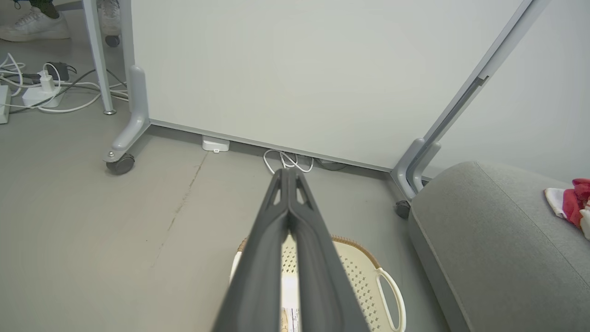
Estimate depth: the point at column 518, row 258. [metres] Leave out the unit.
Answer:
0.394
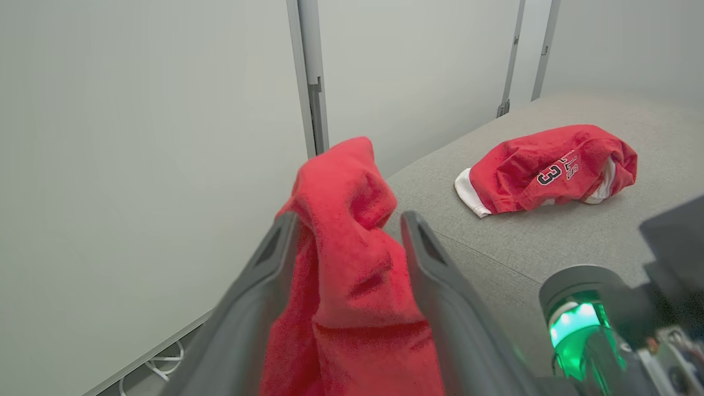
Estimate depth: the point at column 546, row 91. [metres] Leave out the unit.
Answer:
1.332
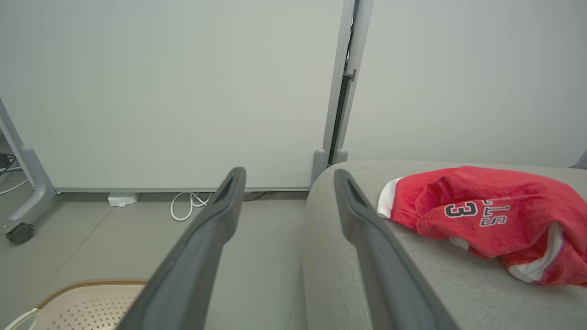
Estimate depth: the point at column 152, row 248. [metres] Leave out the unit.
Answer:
0.666
